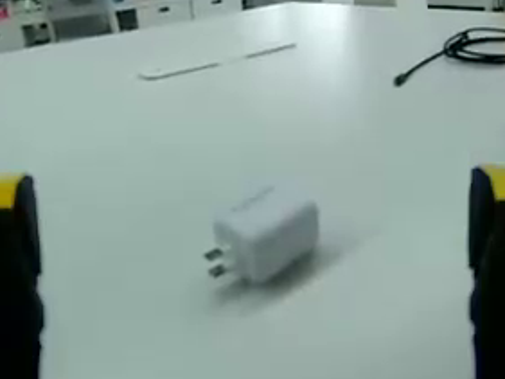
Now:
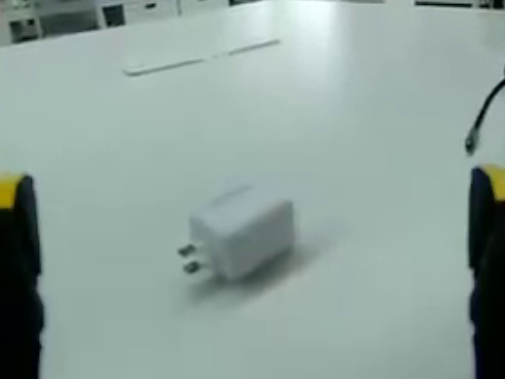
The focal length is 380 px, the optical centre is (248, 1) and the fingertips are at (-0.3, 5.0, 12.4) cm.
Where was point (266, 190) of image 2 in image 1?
[287, 191]
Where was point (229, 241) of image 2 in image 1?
[255, 244]
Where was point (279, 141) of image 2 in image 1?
[298, 144]
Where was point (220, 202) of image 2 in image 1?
[245, 205]
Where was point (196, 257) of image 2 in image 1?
[222, 261]
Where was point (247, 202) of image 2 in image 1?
[270, 205]
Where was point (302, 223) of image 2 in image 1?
[324, 225]
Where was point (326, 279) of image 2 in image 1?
[345, 281]
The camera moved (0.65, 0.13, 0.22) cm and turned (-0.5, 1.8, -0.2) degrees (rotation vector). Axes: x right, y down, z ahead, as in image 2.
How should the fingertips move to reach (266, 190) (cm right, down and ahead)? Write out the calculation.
Match in image 1: (287, 191)
Lens distortion: too large to triangulate
Depth by eye ≈ 18.3 cm
Right of the camera ≈ 0.9 cm
Down from the camera ≈ 10.0 cm
From the fingertips = (right, down, depth) - fingertips = (0.9, 10.0, 18.3) - (-0.3, 5.0, 12.4) = (1.2, 5.0, 5.9) cm
If I closed now, would that point be between the fingertips? no
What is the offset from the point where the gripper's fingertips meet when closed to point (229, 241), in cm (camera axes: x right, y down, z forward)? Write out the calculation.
Match in image 1: (255, 244)
Lens distortion: too large to triangulate
Depth by eye ≈ 14.8 cm
Right of the camera ≈ -0.9 cm
Down from the camera ≈ 11.0 cm
From the fingertips = (right, down, depth) - fingertips = (-0.9, 11.0, 14.8) - (-0.3, 5.0, 12.4) = (-0.6, 6.0, 2.4) cm
If I closed now, would that point be between the fingertips? no
